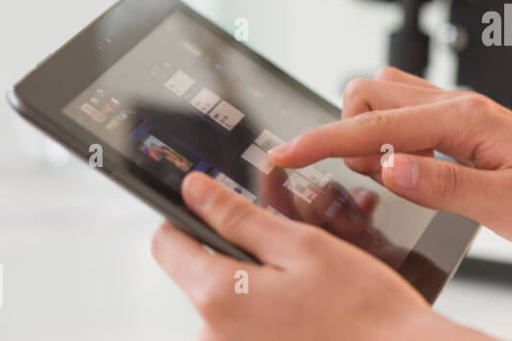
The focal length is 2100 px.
length (the tablet computer at (217, 131)): 7.3 inches.
the tablet computer at (217, 131) observed depth: 33.3 inches.
